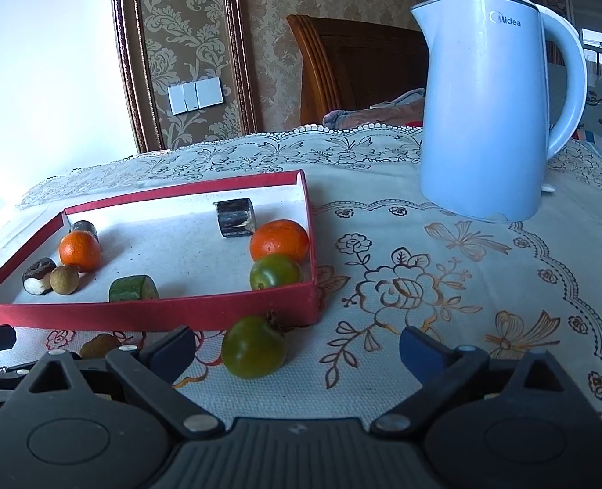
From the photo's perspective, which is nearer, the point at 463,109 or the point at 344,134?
the point at 463,109

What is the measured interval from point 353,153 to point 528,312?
0.376m

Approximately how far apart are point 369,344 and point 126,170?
23.49 inches

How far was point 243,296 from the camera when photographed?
0.591 feet

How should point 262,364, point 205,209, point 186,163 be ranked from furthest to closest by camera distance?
point 186,163, point 205,209, point 262,364

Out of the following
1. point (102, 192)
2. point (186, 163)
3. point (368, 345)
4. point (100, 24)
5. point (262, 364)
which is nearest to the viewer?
point (262, 364)

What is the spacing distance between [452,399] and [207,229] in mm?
286

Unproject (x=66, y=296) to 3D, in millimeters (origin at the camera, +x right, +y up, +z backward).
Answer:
(-216, -47, -242)

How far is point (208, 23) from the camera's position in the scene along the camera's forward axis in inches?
32.67

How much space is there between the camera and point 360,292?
22.0 centimetres

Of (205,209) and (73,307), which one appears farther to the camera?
(205,209)

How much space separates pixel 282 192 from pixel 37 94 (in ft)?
2.874

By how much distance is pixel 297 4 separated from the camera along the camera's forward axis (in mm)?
1036

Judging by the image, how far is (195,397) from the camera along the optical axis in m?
0.159

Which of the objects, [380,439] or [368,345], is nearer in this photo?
[380,439]

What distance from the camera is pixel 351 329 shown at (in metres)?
0.193

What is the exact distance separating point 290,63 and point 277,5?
250 millimetres

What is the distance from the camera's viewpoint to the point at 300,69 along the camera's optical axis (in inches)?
45.73

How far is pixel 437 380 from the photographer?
0.228ft

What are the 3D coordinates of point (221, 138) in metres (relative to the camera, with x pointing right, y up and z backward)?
(-0.261, 0.352, -1.019)

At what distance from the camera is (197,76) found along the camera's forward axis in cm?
88.4

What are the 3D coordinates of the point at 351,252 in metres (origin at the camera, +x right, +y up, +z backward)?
(0.041, -0.006, -0.261)

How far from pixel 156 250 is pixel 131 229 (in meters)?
0.077
